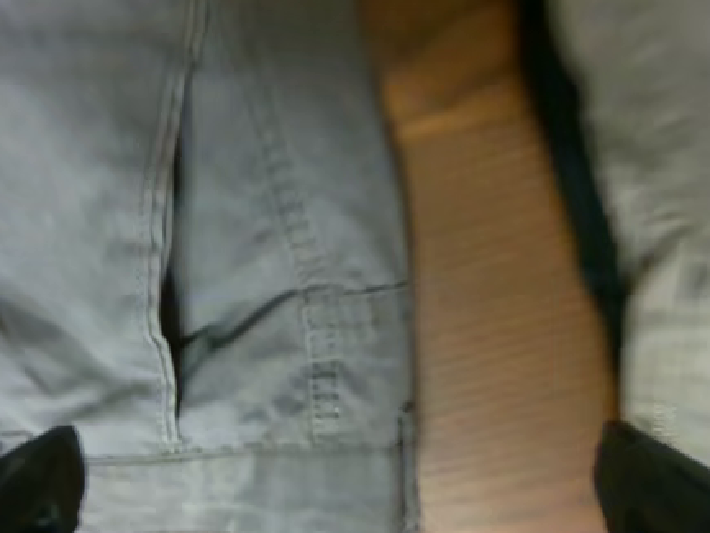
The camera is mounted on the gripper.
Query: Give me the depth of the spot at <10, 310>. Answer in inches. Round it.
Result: 8 inches
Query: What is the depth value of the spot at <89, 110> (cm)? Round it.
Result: 18 centimetres
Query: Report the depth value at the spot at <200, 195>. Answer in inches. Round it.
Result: 8 inches
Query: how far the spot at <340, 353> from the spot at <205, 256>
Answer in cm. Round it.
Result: 6 centimetres
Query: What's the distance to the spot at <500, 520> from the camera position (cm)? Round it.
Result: 23 centimetres
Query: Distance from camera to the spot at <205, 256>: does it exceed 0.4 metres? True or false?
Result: false
